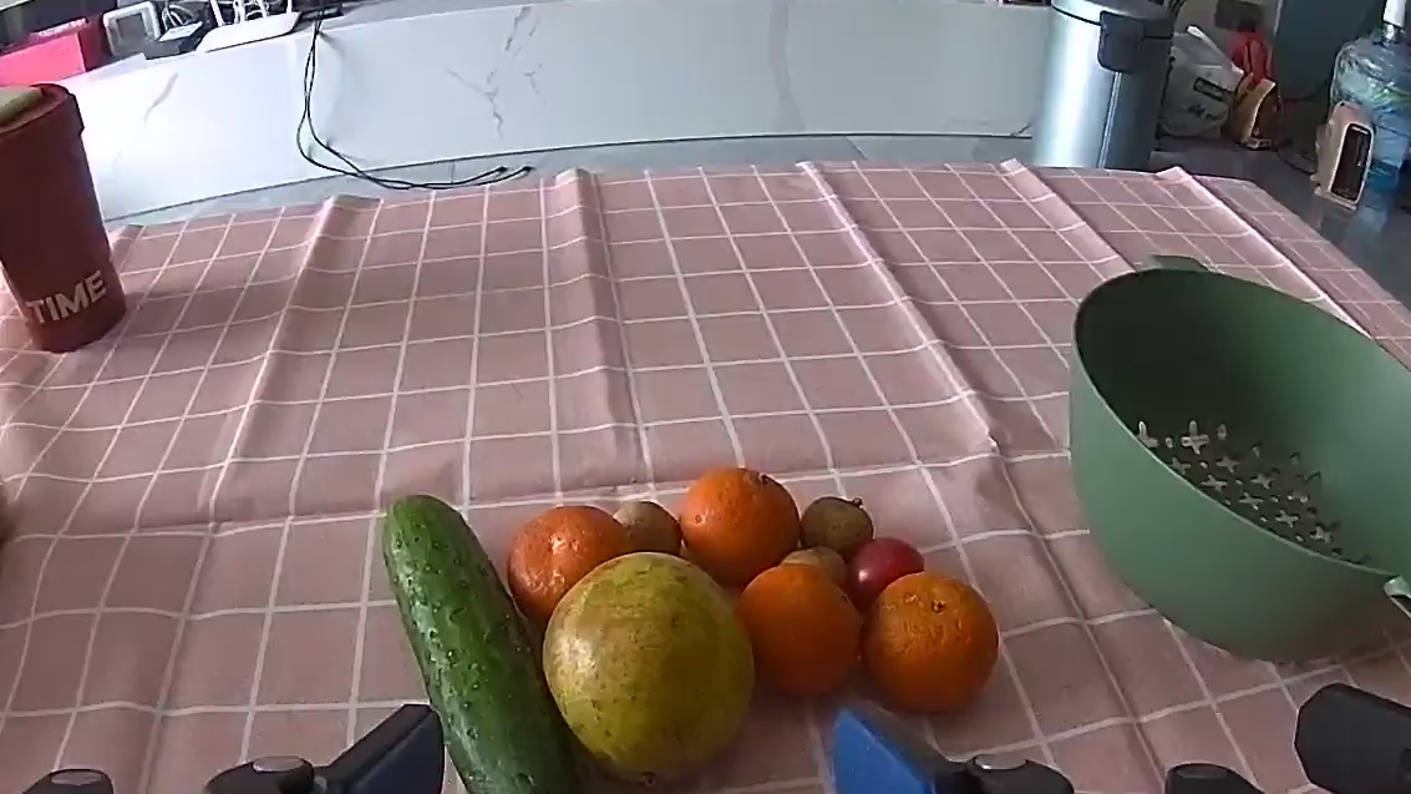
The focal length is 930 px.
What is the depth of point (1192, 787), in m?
0.084
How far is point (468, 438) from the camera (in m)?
0.413
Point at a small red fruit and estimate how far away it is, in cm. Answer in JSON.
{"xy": [878, 564], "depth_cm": 32.5}
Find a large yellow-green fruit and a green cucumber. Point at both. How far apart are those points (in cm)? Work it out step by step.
Large yellow-green fruit: at (649, 671), depth ≈ 25.2 cm
Green cucumber: at (511, 744), depth ≈ 25.9 cm
Offset in the image plane ≈ 4.6 cm
Depth offset = 25.9 − 25.2 = 0.7 cm
Distance = √(offset in the image plane² + depth offset²) = √(4.6² + 0.7²) = 4.7 cm
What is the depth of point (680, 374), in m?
0.448
